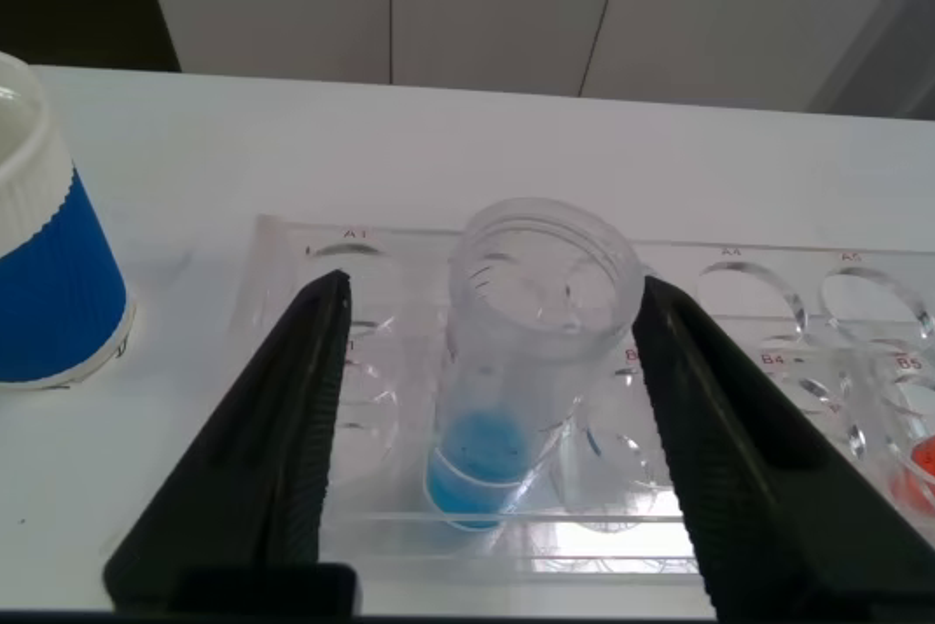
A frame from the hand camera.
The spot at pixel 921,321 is 64 mm above the table.
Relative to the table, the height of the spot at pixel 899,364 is 63 mm.
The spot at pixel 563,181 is 0 mm above the table.
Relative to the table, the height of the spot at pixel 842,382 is 62 mm.
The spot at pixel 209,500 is 116 mm above the table.
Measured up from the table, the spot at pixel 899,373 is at 62 mm.
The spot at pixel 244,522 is 118 mm above the table.
